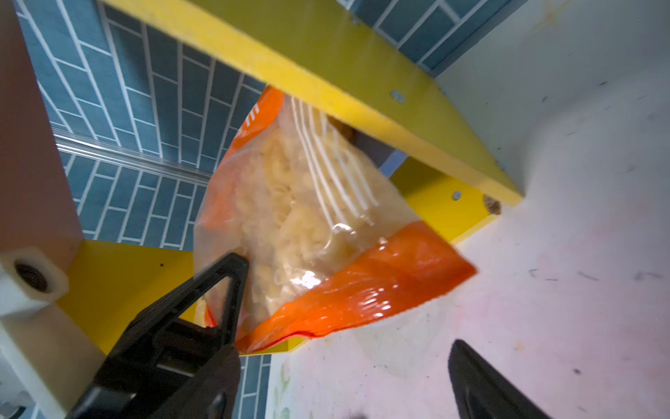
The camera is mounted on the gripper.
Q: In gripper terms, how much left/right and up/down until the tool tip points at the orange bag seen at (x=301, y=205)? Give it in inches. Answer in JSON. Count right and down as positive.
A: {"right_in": -0.8, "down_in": -1.4}
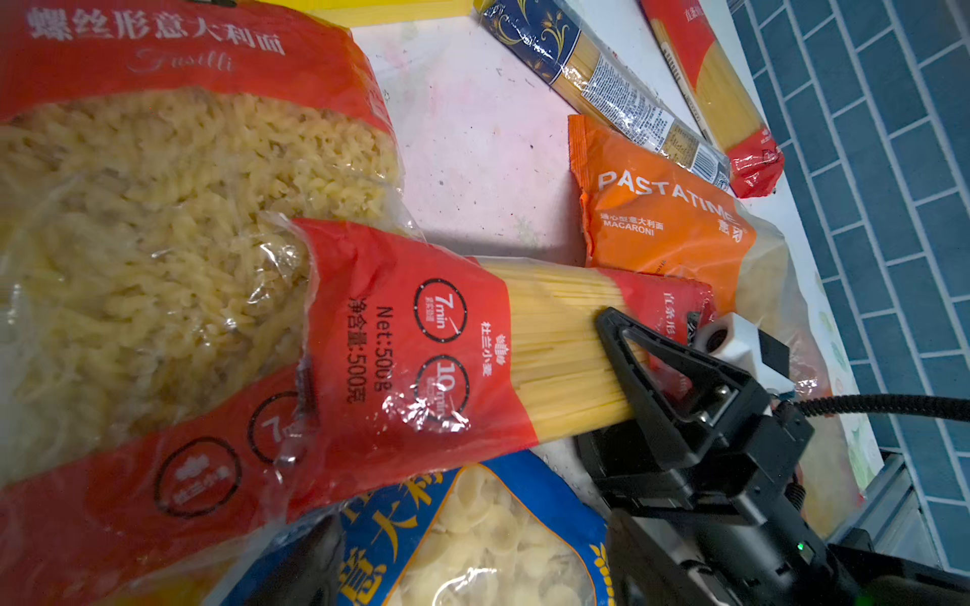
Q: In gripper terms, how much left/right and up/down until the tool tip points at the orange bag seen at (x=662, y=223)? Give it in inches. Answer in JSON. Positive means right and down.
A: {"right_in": 5.7, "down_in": -1.6}
